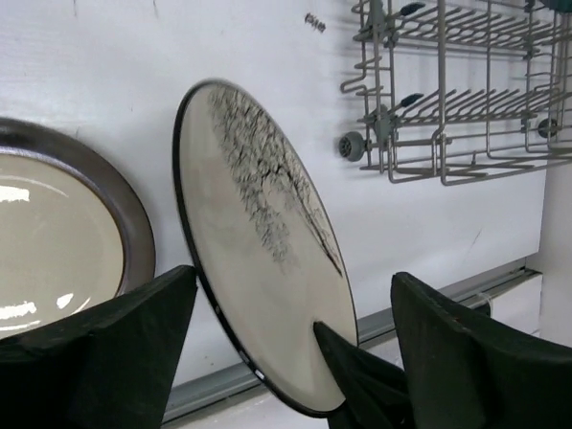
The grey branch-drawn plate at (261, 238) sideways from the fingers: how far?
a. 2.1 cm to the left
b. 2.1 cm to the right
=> a
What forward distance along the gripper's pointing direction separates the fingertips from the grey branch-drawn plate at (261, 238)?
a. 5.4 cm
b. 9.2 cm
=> a
